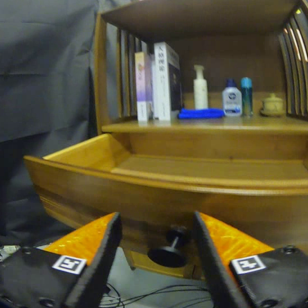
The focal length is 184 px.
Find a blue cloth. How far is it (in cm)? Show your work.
Position in the image: (201, 113)
Endpoints: (177, 114), (224, 113)
Apparent size = sqrt((224 - 177)**2 + (114 - 113)**2) = 47 px
True size ~ 13.9 cm
Distance from the camera = focal length * true size / apparent size = 184 * 13.9 / 47 = 54.4 cm
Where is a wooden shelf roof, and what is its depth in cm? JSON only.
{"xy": [202, 8], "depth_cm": 38.8}
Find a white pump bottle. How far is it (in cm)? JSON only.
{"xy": [201, 88], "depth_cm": 57.5}
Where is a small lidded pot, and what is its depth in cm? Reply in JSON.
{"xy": [273, 104], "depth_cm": 51.0}
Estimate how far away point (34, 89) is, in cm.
74.9
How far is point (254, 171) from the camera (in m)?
0.37
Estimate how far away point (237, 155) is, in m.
0.43
